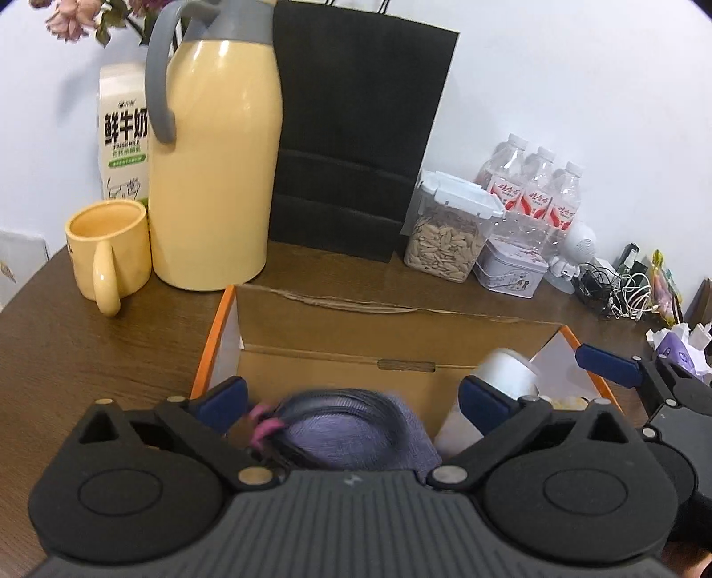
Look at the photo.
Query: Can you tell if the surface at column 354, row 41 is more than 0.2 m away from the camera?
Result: yes
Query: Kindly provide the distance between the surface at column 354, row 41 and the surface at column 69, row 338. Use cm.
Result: about 43.9 cm
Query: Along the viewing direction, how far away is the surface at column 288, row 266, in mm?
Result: about 407 mm
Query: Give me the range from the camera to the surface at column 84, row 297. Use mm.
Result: about 270 mm
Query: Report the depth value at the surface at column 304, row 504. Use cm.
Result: about 5.1 cm
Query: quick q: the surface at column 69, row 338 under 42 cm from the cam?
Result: yes
